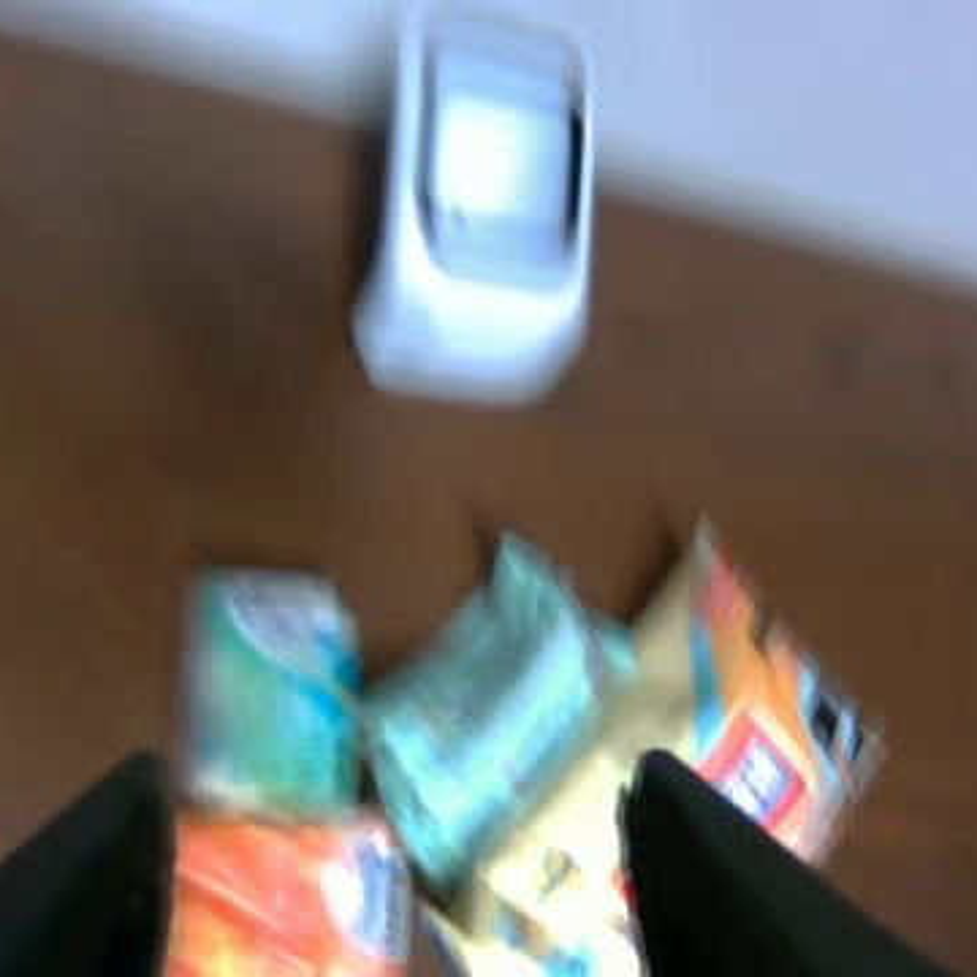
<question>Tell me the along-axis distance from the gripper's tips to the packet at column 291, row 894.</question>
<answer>5.0 inches.</answer>
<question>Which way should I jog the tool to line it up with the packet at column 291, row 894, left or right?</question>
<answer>left</answer>
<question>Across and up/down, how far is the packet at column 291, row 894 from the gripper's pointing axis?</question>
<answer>1.3 inches left, 6.7 inches down.</answer>
